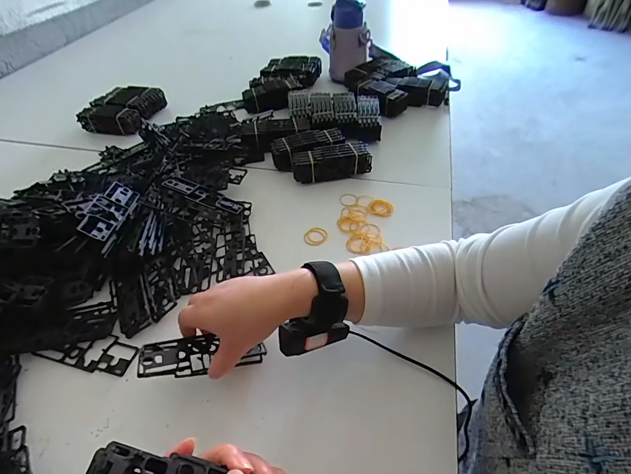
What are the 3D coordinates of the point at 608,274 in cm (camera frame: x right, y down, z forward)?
(16.6, 2.1, 19.9)

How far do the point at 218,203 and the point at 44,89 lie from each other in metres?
1.128

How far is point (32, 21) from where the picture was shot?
1.082 meters

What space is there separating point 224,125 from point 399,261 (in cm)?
51.2

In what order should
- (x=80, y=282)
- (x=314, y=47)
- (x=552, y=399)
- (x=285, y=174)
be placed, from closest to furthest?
1. (x=552, y=399)
2. (x=80, y=282)
3. (x=285, y=174)
4. (x=314, y=47)

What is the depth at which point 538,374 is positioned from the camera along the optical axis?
26.0 cm

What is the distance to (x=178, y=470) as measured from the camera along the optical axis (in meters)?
0.203

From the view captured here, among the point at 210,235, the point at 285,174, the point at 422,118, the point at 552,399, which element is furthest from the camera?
the point at 422,118

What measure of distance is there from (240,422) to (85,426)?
0.153 m

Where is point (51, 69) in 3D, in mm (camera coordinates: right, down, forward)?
(-902, -571, 1197)

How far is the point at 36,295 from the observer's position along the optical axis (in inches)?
16.07

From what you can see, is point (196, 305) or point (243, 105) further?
point (243, 105)

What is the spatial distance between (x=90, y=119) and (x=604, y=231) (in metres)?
0.871

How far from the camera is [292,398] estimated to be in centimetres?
37.6

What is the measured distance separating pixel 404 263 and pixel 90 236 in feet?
1.277

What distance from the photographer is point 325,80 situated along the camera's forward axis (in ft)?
3.098

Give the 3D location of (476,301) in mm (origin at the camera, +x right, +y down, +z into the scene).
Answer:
(150, 59, 325)

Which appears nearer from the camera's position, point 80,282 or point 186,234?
point 80,282

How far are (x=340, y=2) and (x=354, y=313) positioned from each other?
81.6 centimetres

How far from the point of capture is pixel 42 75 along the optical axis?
1185 millimetres

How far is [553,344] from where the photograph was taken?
24.2 centimetres

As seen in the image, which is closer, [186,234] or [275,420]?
[275,420]

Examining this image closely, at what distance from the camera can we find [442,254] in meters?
0.359
